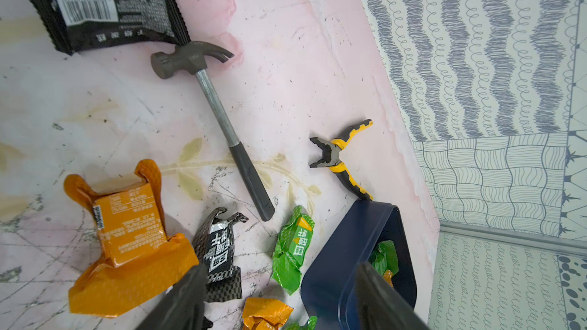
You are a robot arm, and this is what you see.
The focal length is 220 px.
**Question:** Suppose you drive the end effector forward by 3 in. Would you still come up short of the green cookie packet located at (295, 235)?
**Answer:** yes

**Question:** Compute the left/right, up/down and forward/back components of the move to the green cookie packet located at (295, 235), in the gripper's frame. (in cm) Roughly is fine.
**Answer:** Move 2 cm to the right, 10 cm down and 11 cm forward.

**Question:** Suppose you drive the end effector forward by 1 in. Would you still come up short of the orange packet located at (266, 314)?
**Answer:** yes

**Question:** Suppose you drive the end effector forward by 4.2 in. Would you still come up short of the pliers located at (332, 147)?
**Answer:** yes

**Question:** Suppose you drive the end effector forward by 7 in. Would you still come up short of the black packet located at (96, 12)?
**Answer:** no

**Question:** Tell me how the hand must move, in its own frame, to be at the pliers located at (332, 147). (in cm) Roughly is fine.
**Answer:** In the gripper's frame, the offset from the fingertips to the pliers located at (332, 147) is 7 cm to the right, 4 cm down and 21 cm forward.

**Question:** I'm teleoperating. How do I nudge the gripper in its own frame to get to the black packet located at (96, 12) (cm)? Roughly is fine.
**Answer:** In the end effector's own frame, reaching the black packet located at (96, 12) takes a move of 11 cm to the left, 10 cm up and 9 cm forward.

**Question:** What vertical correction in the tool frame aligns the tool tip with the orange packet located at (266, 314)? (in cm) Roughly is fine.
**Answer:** The gripper's vertical error to the orange packet located at (266, 314), expressed in its own frame, is 14 cm down.

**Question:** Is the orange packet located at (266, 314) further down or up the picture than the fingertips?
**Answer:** The orange packet located at (266, 314) is further down in the picture.

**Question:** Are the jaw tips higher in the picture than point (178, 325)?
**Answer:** Yes.

